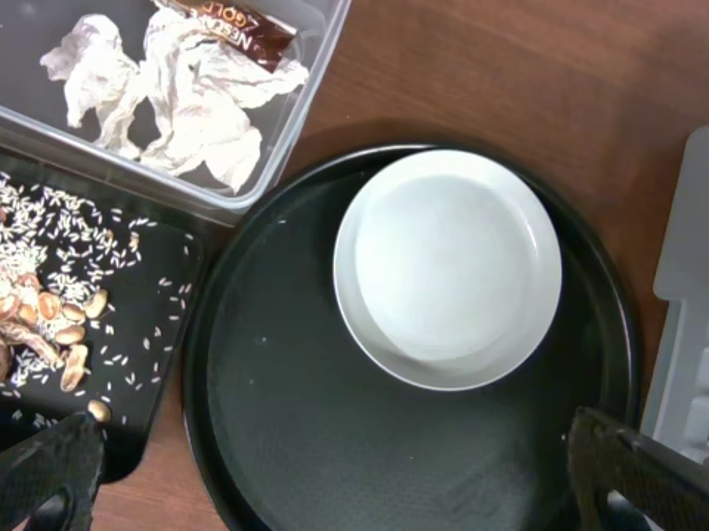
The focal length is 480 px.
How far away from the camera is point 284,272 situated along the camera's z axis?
370mm

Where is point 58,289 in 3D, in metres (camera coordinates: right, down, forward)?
(-0.212, 0.017, 0.335)

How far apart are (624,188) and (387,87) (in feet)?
0.764

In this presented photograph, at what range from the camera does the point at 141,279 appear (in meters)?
0.348

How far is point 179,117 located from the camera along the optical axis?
1.116 feet

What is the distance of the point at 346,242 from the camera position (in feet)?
1.213

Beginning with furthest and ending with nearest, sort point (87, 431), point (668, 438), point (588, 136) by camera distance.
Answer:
1. point (588, 136)
2. point (668, 438)
3. point (87, 431)

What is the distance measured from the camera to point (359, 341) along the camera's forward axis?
1.179ft

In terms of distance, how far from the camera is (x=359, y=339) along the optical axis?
1.183 ft

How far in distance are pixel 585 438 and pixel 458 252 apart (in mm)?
312

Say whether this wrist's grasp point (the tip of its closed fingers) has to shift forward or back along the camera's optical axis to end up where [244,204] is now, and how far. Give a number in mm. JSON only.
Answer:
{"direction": "forward", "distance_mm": 259}

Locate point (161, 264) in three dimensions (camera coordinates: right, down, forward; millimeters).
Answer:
(-143, -1, 351)

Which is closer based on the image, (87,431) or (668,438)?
(87,431)

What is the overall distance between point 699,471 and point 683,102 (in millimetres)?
503

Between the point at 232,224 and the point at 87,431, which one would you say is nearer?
the point at 87,431

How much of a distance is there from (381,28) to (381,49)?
0.060 feet

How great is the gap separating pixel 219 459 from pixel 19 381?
5.92 inches

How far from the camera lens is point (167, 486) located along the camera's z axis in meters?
0.346

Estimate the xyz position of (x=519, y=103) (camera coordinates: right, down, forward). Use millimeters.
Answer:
(144, -142, 424)

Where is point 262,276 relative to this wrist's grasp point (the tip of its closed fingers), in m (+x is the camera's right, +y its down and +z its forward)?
(-0.067, -0.025, 0.271)

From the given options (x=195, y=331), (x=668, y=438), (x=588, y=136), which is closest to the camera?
(x=195, y=331)

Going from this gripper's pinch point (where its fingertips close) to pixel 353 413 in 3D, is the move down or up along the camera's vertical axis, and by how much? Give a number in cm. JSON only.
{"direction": "down", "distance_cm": 8.1}

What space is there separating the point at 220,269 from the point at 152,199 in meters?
0.074

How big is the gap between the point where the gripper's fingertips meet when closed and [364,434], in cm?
29.4

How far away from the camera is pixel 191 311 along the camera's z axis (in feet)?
1.121

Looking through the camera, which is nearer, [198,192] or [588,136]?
[198,192]

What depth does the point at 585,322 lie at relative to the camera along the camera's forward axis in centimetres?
41.6
